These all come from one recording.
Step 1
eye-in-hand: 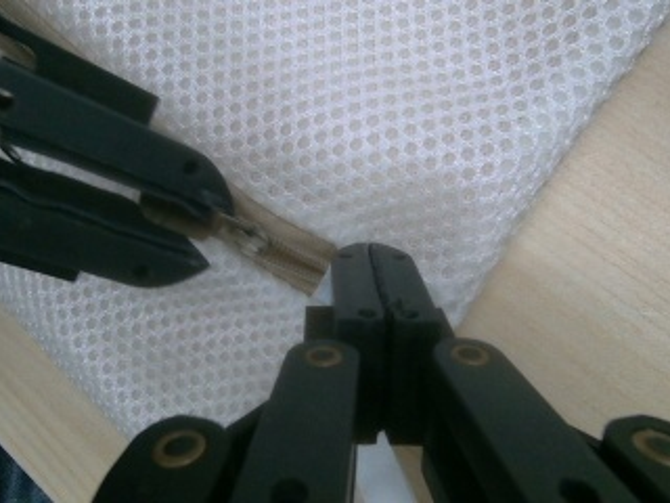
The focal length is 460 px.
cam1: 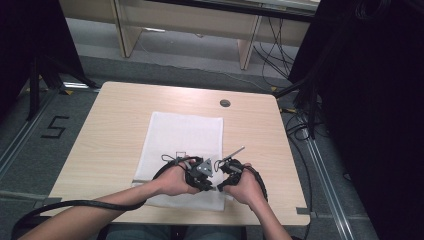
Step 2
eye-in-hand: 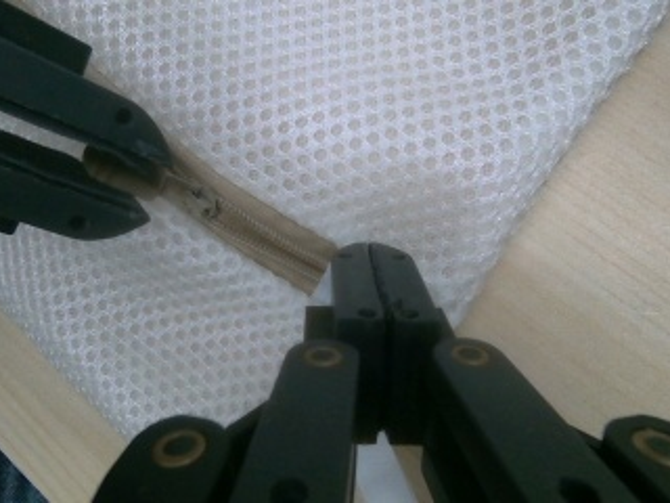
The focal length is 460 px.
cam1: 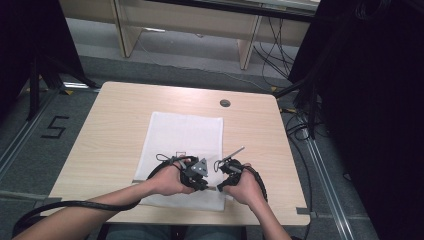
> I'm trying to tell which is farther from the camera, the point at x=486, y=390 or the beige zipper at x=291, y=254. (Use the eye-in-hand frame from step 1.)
beige zipper at x=291, y=254
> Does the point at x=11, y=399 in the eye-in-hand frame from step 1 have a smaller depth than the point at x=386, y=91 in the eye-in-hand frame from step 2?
no
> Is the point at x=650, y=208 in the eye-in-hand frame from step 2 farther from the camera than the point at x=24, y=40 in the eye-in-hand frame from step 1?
yes
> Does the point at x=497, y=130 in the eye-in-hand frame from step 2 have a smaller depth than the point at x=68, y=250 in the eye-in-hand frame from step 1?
no
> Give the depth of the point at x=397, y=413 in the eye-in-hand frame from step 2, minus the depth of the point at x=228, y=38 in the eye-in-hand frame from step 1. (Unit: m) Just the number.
-0.050
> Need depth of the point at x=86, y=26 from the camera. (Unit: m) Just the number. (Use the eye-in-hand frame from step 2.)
0.123
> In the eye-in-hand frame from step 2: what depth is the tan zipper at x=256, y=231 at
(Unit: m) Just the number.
0.114
